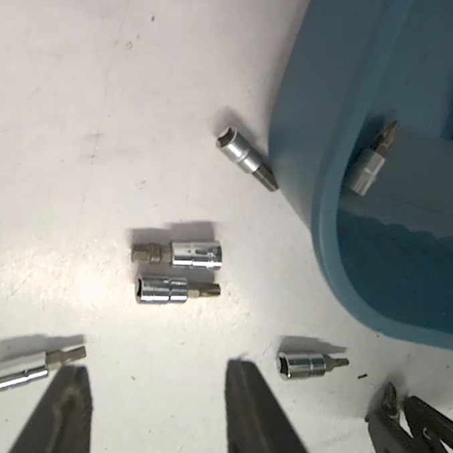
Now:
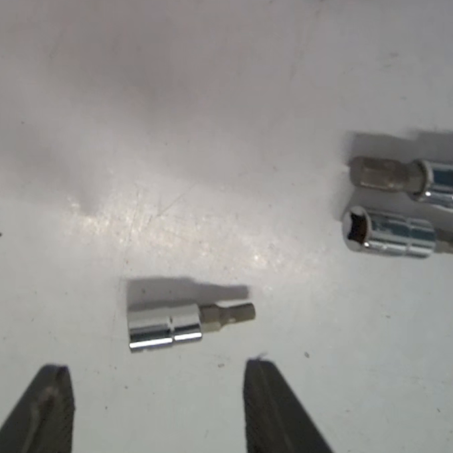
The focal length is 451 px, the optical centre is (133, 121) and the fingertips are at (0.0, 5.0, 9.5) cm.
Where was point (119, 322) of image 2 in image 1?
out of view
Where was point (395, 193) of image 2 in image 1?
[159, 263]
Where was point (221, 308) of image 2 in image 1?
[63, 352]
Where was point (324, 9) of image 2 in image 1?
[95, 161]
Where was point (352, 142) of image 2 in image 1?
[131, 235]
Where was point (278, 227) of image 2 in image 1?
[93, 293]
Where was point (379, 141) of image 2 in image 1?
[148, 232]
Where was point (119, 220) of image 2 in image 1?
out of view
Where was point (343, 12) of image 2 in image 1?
[107, 162]
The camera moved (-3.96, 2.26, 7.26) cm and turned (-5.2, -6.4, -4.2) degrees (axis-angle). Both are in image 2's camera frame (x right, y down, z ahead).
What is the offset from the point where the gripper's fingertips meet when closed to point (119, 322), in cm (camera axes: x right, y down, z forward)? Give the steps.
In image 1: out of view, so can't triangulate
Depth by eye ≈ 13.7 cm
Right of the camera ≈ -0.4 cm
Down from the camera ≈ 5.7 cm
From the fingertips = (right, down, depth) - fingertips = (-0.4, 5.7, 13.7) - (0.0, 5.0, 9.5) = (-0.4, 0.7, 4.2) cm
If I closed now, would that point be between the fingertips? no
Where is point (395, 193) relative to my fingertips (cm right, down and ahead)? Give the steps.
In image 1: (159, 263)
Lens distortion: small
Without the rotation = (159, 263) rotated by (5.2, 6.4, 4.2) degrees = (200, 224)
Shift in x = 200 - 395 = -195 px
Pixels from centre = 200 - 133 = 67 px
Depth = (focal length × move right - pixels from centre × move ahead) / shift = (451 × (-3.96) - 67 × 7.26) / (-195) = (-1785.96 - 486.42) / (-195) = -2272.38 / (-195) = 11.7 cm
Right of the camera = (x - centre x) × depth / focal length = (395 - 133) × 11.7 / 451 = 6.8 cm
Down from the camera = (y - centre y) × depth / focal length = (193 - 121) × 11.7 / 451 = 1.9 cm
From the fingertips = (right, down, depth) - fingertips = (6.8, 1.9, 11.7) - (0.0, 5.0, 9.5) = (6.8, -3.1, 2.2) cm
If I closed now, would that point be between the fingertips? no
